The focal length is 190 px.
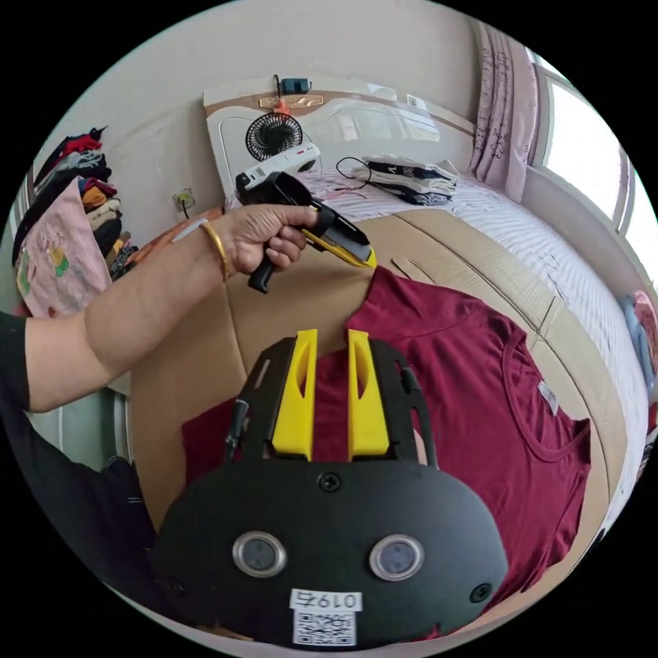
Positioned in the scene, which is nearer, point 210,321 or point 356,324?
point 356,324

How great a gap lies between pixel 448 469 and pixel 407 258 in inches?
13.24

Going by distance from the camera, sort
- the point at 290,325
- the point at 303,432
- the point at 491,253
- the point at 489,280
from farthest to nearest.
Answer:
1. the point at 491,253
2. the point at 489,280
3. the point at 290,325
4. the point at 303,432

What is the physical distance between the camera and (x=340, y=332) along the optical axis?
9.50 inches

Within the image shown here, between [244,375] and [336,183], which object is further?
[336,183]

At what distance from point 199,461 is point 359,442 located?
7.89 inches

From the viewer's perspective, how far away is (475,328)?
0.747 feet

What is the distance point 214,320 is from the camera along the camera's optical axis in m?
0.268

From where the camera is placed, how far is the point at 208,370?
0.222 meters

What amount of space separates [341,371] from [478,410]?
0.541 ft

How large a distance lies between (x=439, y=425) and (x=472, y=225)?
0.668 meters

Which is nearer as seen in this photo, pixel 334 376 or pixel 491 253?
pixel 334 376

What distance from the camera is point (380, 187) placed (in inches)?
23.85

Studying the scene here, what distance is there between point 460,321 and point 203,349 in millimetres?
369

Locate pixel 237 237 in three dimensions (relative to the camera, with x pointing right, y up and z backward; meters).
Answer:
(-0.094, 0.101, -0.176)

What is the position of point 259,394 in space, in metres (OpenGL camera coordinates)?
(-0.028, -0.026, -0.076)

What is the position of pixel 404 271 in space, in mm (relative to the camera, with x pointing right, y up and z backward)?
(134, 106, -308)

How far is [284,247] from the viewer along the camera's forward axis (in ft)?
0.679

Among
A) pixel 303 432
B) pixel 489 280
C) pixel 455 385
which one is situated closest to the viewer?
pixel 303 432

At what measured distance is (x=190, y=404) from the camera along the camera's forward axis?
198 millimetres

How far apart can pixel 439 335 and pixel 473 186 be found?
134.4 centimetres

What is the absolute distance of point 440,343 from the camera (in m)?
0.217

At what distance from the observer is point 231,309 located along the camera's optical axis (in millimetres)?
277
